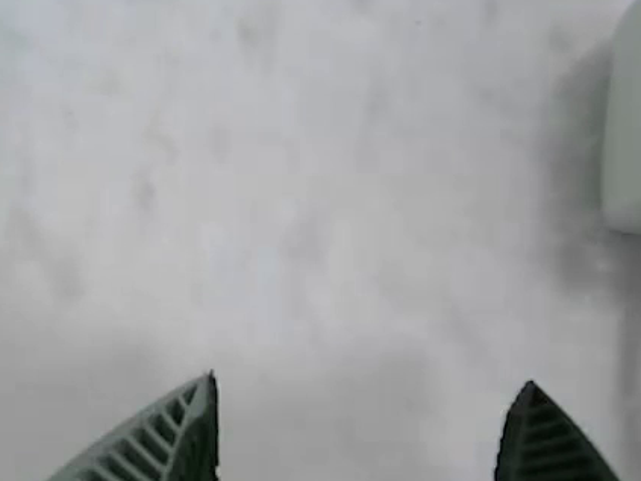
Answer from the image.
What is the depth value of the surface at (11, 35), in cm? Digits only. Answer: 15
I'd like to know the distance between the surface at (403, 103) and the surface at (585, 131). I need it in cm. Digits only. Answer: 3
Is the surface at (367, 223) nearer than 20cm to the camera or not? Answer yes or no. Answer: Yes.
